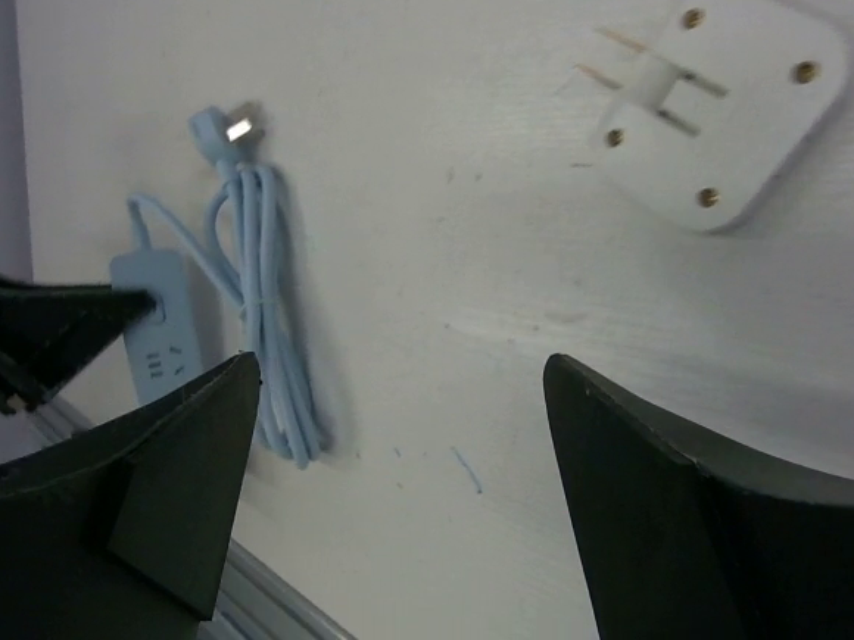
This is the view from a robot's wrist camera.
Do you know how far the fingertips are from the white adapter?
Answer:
12.2 centimetres
